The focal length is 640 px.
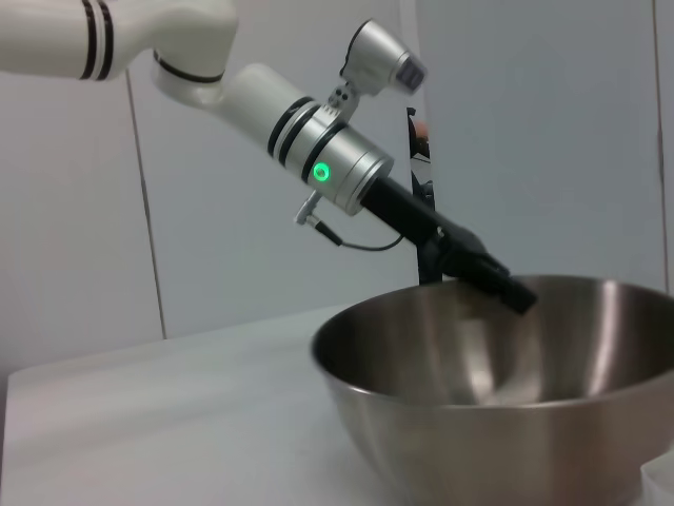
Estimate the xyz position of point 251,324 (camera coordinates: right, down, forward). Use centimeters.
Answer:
(-13.3, 10.0, 91.4)

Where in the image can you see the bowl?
[506,402]

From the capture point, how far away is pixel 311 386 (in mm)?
649

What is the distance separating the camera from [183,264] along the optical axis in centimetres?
86.8

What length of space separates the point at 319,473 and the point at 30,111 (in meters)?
0.58

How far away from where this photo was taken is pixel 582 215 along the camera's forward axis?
73.9 centimetres

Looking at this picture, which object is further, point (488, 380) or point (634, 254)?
point (634, 254)

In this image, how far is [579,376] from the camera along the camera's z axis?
1.588 ft

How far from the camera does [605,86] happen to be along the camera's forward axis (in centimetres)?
67.9

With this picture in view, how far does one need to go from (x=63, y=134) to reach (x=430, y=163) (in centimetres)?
52.5

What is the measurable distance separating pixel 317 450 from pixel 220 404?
156 mm

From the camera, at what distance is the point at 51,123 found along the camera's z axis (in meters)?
0.78

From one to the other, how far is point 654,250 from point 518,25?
1.019 feet

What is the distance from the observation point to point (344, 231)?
966mm

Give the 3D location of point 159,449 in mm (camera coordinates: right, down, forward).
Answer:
(-153, 162, 533)

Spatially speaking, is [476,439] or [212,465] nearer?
[476,439]

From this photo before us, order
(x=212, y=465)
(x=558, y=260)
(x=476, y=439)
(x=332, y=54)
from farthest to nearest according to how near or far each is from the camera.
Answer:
1. (x=332, y=54)
2. (x=558, y=260)
3. (x=212, y=465)
4. (x=476, y=439)

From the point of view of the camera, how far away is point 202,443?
0.54m
